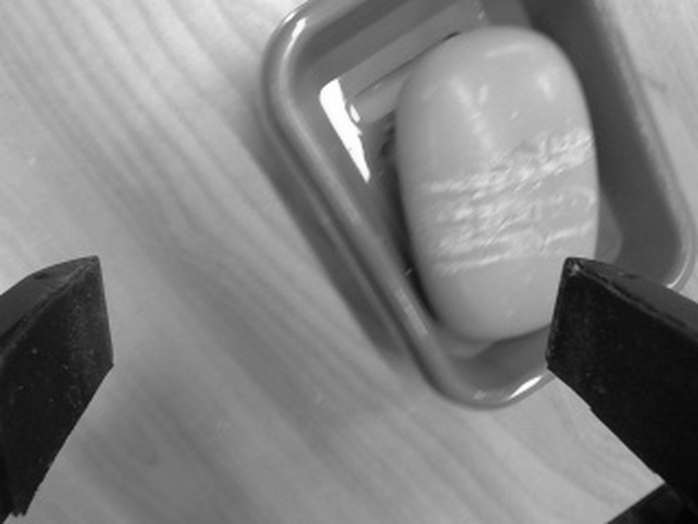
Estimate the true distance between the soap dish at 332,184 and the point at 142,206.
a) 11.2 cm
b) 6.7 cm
b) 6.7 cm
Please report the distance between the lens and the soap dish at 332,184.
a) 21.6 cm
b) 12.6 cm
b) 12.6 cm
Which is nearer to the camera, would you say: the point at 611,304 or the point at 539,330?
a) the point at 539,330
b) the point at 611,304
b) the point at 611,304
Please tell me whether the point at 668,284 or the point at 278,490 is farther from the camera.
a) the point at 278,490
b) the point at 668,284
a) the point at 278,490
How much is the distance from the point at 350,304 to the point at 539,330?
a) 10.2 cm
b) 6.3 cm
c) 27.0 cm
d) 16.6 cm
b) 6.3 cm
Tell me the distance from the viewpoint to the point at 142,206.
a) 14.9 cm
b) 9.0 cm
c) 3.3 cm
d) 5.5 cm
a) 14.9 cm
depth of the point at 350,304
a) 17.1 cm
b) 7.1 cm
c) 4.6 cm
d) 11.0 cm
a) 17.1 cm
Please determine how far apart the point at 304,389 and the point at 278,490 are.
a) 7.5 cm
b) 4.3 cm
b) 4.3 cm
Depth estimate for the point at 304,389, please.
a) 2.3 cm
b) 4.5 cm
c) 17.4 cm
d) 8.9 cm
c) 17.4 cm
